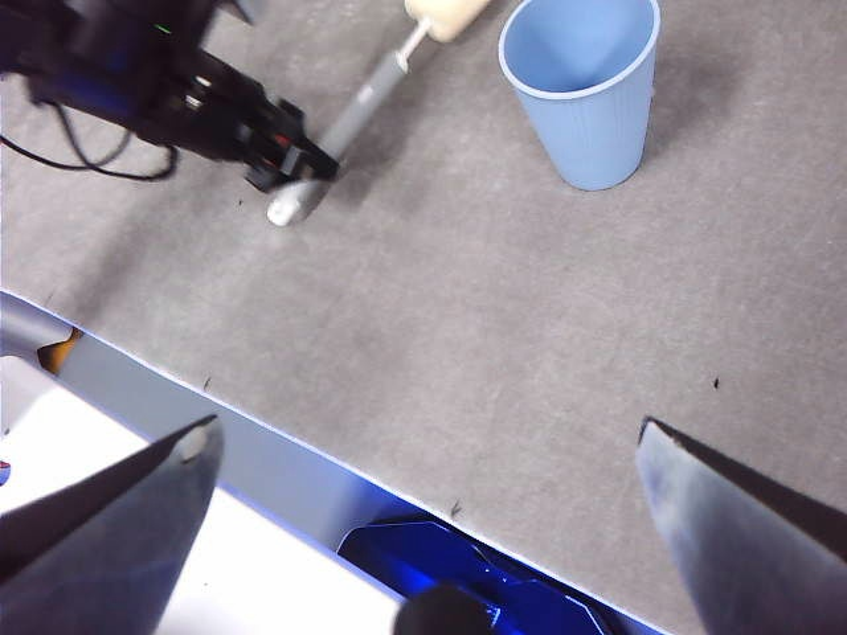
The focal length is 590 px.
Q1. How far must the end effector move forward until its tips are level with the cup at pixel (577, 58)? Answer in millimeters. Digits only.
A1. 278

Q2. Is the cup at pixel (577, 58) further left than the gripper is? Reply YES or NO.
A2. NO

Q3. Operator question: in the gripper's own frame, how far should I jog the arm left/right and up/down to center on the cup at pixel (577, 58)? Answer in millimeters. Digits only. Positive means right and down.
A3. (87, -86)

